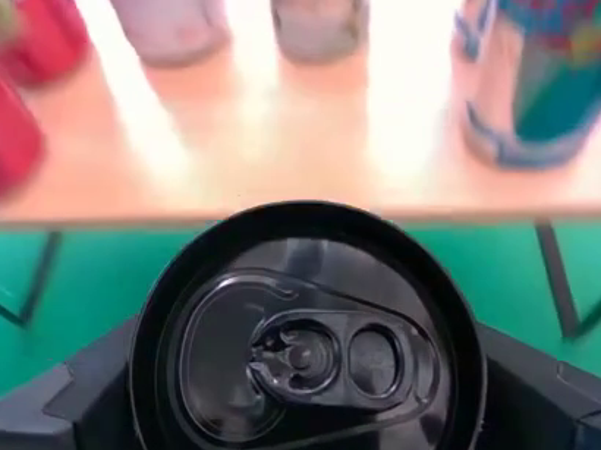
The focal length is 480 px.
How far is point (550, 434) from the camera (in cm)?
6.4
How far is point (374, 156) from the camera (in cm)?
23.9
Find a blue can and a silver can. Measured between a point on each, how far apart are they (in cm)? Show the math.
Blue can: pixel (568, 30), depth ~ 16.0 cm
Silver can: pixel (320, 12), depth ~ 24.3 cm
Gap in the image plane ~ 8.8 cm
Depth gap = 24.3 - 16.0 = 8.3 cm
Total distance = sqrt(gap in the image plane**2 + depth gap**2) = sqrt(8.8**2 + 8.3**2) = 12.1 cm
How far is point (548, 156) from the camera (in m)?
0.207
